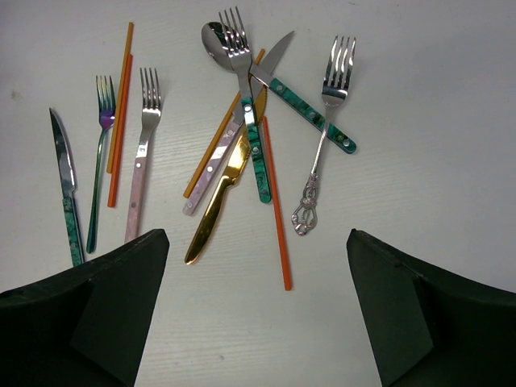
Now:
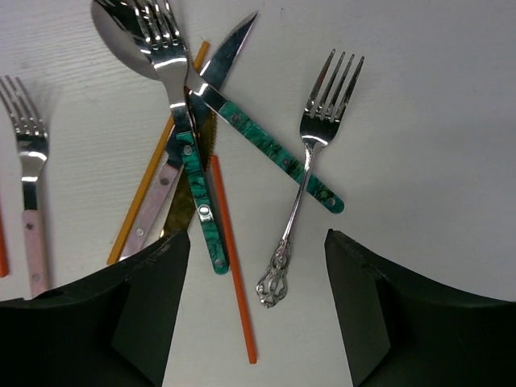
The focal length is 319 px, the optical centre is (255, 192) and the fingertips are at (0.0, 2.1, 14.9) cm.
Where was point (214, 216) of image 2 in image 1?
[262, 155]
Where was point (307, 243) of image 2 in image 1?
[331, 177]
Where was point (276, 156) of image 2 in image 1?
[305, 111]
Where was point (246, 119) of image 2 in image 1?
[285, 88]
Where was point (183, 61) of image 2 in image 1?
[249, 59]
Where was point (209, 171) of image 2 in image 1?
[260, 125]
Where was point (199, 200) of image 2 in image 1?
[252, 142]
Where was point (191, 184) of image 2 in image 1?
[248, 131]
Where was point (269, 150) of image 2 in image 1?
[301, 107]
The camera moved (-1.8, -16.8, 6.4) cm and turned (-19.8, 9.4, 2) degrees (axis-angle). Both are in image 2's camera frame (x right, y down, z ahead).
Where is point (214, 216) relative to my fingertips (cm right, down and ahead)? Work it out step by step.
Same point in image 1: (262, 155)
Lens distortion: small
Without the rotation = (262, 155) rotated by (19.8, -9.4, -2) degrees = (203, 33)
Disparity in y = 33 - 216 = -183 px
Pixels from centre = 33 - 192 = -159 px
Depth = (focal length · move down - pixels from centre · move ahead) / disparity = (319 · (-16.8) - (-159) · 6.4) / (-183) = (-5359.2 - (-1017.6)) / (-183) = -4341.6 / (-183) = 23.7 cm
Right of the camera = (x - centre x) · depth / focal length = (214 - 255) · 23.7 / 319 = -3.0 cm
Down from the camera = (y - centre y) · depth / focal length = (216 - 192) · 23.7 / 319 = 1.8 cm
From the fingertips = (right, down, depth) - fingertips = (-3.0, 1.8, 23.7) - (0.0, 2.1, 14.9) = (-3.0, -0.3, 8.8) cm
Is that point where the fingertips would close? no
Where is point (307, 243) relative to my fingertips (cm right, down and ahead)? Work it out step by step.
Same point in image 1: (331, 177)
Lens distortion: small
Without the rotation = (331, 177) rotated by (19.8, -9.4, -2) degrees = (278, 60)
Disparity in y = 60 - 243 = -183 px
Pixels from centre = 60 - 192 = -132 px
Depth = (focal length · move down - pixels from centre · move ahead) / disparity = (319 · (-16.8) - (-132) · 6.4) / (-183) = (-5359.2 - (-844.8)) / (-183) = -4514.4 / (-183) = 24.7 cm
Right of the camera = (x - centre x) · depth / focal length = (307 - 255) · 24.7 / 319 = 4.0 cm
Down from the camera = (y - centre y) · depth / focal length = (243 - 192) · 24.7 / 319 = 3.9 cm
From the fingertips = (right, down, depth) - fingertips = (4.0, 3.9, 24.7) - (0.0, 2.1, 14.9) = (4.0, 1.8, 9.8) cm
Is that point where the fingertips would close? no
